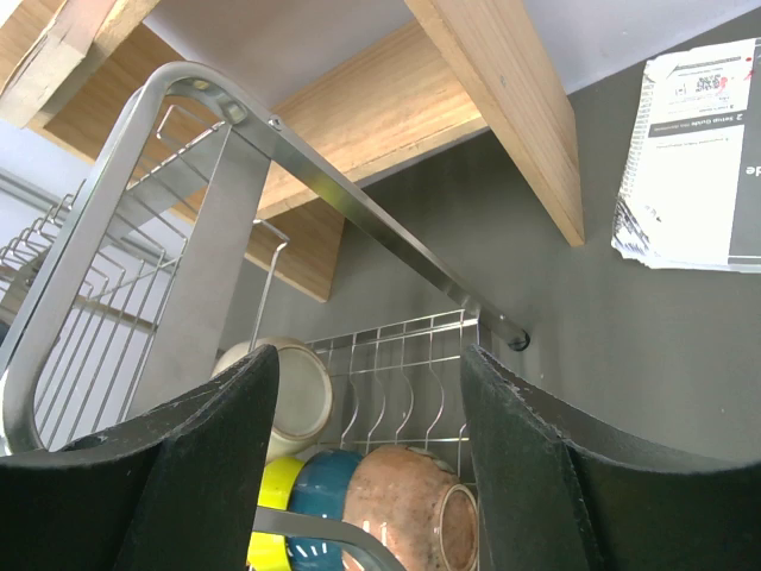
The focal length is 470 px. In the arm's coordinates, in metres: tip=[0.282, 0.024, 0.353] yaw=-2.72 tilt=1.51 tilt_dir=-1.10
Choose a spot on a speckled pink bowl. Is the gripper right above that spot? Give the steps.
Speckled pink bowl: pixel (406, 499)
Where the gripper would land: (627, 513)
Offset right in the picture ≈ -0.116 m
Offset up in the picture ≈ 0.003 m
Picture right, in the arm's axes = (cos(yaw), sin(yaw)) = (cos(-2.72), sin(-2.72)) = (-0.912, -0.409)
Picture up, in the arm's axes = (-sin(yaw), cos(yaw)) = (0.409, -0.912)
Move = offset right × picture right + offset up × picture up = -0.116 × (-0.912, -0.409) + 0.003 × (0.409, -0.912) = (0.107, 0.045) m
New position = tip + move = (0.282, 0.024) + (0.107, 0.045) = (0.389, 0.069) m
Distance to move = √(0.107² + 0.045²) = 0.116 m
Lined up (within 0.02 m)? 0.116 ≥ 0.02, so no
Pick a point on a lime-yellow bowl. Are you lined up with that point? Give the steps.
Lime-yellow bowl: pixel (283, 469)
Where the gripper would land: (627, 513)
Offset right in the picture ≈ -0.284 m
Offset up in the picture ≈ 0.056 m
Picture right, in the arm's axes = (cos(yaw), sin(yaw)) = (cos(-2.72), sin(-2.72)) = (-0.912, -0.409)
Picture up, in the arm's axes = (-sin(yaw), cos(yaw)) = (0.409, -0.912)
Move = offset right × picture right + offset up × picture up = -0.284 × (-0.912, -0.409) + 0.056 × (0.409, -0.912) = (0.282, 0.065) m
New position = tip + move = (0.282, 0.024) + (0.282, 0.065) = (0.564, 0.089) m
Distance to move = √(0.282² + 0.065²) = 0.289 m
Lined up (within 0.02 m)? 0.289 ≥ 0.02, so no
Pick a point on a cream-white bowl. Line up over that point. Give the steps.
Cream-white bowl: pixel (304, 395)
Where the gripper would land: (627, 513)
Offset right in the picture ≈ -0.280 m
Offset up in the picture ≈ 0.139 m
Picture right, in the arm's axes = (cos(yaw), sin(yaw)) = (cos(-2.72), sin(-2.72)) = (-0.912, -0.409)
Picture up, in the arm's axes = (-sin(yaw), cos(yaw)) = (0.409, -0.912)
Move = offset right × picture right + offset up × picture up = -0.280 × (-0.912, -0.409) + 0.139 × (0.409, -0.912) = (0.312, -0.012) m
New position = tip + move = (0.282, 0.024) + (0.312, -0.012) = (0.594, 0.012) m
Distance to move = √(0.312² + (-0.012)²) = 0.312 m
Lined up to begin with (within 0.02 m)? 0.312 ≥ 0.02, so no
